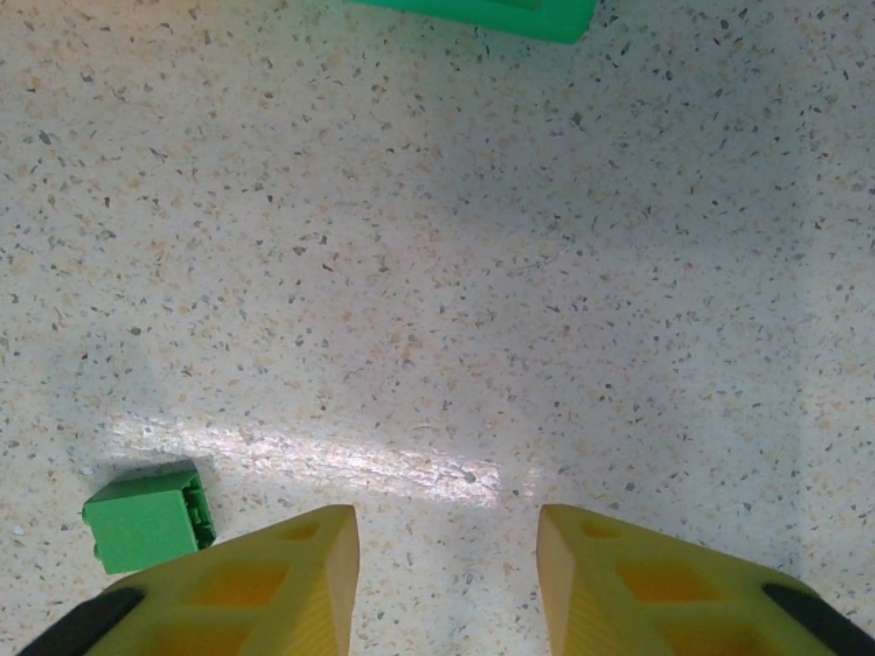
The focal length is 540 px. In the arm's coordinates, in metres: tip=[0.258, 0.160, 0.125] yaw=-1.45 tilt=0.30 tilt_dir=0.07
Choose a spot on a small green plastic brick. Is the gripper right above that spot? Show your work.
Small green plastic brick: pixel (151, 520)
Where the gripper would land: (441, 376)
Error right in the picture: about -0.111 m
Error up in the picture: about -0.051 m
Picture right, in the arm's axes = (cos(yaw), sin(yaw)) = (cos(-1.45), sin(-1.45)) = (0.121, -0.993)
Picture up, in the arm's axes = (-sin(yaw), cos(yaw)) = (0.993, 0.121)
Move = error right * picture right + error up * picture up = -0.111 * (0.121, -0.993) + (-0.051) * (0.993, 0.121) = (-0.064, 0.104) m
New position = tip + move = (0.258, 0.160) + (-0.064, 0.104) = (0.194, 0.264) m
Distance to move = sqrt((-0.064)^2 + 0.104^2) = 0.122 m
Lined up (within 0.02 m)? 0.122 >= 0.02, so no
